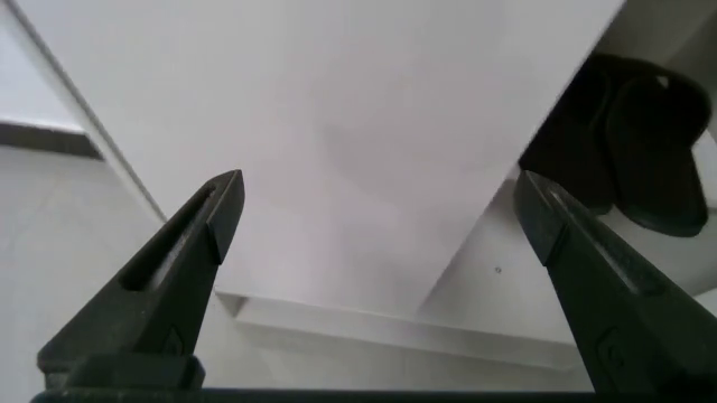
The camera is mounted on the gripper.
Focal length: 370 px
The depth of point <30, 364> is 50.0 cm.
